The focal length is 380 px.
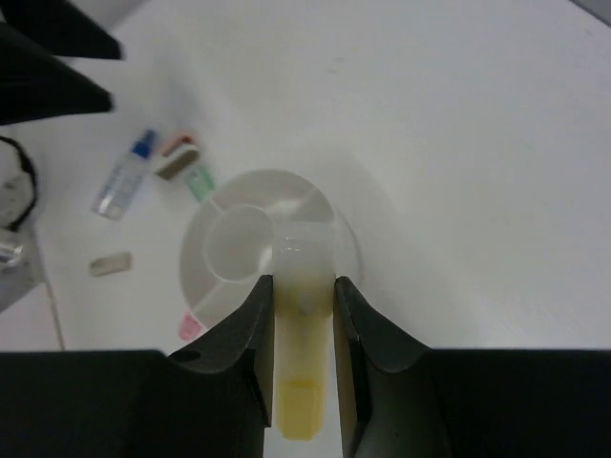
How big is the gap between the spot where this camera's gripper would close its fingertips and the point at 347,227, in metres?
0.243

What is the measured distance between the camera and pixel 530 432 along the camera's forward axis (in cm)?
3.0

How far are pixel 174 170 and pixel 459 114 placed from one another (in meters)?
0.340

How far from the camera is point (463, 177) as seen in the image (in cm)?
36.6

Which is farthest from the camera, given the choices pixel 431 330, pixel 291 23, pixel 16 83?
pixel 291 23

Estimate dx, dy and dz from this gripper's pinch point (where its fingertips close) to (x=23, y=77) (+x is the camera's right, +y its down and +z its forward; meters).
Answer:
(-0.171, -0.115, 0.074)

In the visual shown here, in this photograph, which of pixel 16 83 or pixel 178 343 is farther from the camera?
pixel 178 343

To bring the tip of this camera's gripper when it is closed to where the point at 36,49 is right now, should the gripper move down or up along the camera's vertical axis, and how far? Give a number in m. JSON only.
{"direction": "up", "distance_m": 0.130}

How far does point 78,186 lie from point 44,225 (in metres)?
0.074

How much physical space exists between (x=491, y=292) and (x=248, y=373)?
1.004 ft

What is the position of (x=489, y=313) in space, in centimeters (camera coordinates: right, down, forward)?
(15.3, 6.9, 32.4)

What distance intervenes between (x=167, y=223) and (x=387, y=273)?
0.275 meters

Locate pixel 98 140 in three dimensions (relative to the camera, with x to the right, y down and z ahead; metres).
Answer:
(-0.315, -0.137, 0.549)

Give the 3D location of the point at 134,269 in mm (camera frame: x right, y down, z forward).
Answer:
(-218, 44, 458)

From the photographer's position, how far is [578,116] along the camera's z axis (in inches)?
13.73

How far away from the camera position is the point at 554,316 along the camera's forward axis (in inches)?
12.13

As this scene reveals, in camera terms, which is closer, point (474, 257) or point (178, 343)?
point (474, 257)

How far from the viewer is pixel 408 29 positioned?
43.8cm

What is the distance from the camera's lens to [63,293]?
0.483 metres

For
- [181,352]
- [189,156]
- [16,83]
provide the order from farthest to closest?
[189,156], [16,83], [181,352]

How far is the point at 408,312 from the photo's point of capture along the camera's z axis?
0.345 meters

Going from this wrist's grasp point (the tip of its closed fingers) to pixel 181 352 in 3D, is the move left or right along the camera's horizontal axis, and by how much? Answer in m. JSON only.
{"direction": "left", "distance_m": 0.024}

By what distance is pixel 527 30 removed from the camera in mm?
390

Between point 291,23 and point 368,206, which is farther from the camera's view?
point 291,23

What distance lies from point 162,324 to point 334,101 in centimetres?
32.4

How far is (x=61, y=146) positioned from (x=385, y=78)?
0.494 metres

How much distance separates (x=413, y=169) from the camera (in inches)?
15.12
